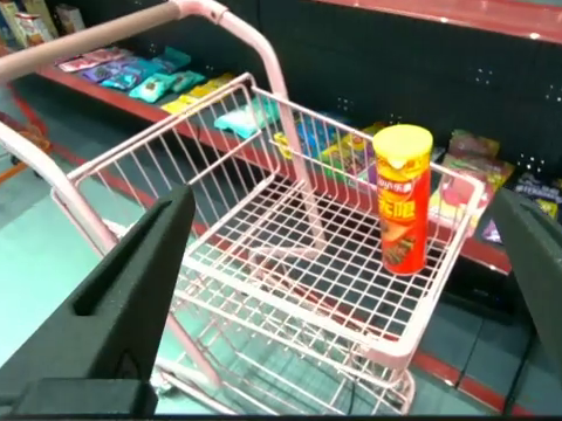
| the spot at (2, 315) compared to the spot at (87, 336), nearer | the spot at (87, 336) |
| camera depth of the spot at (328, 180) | 0.86 m |
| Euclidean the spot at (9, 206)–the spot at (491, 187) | 1.82 m |
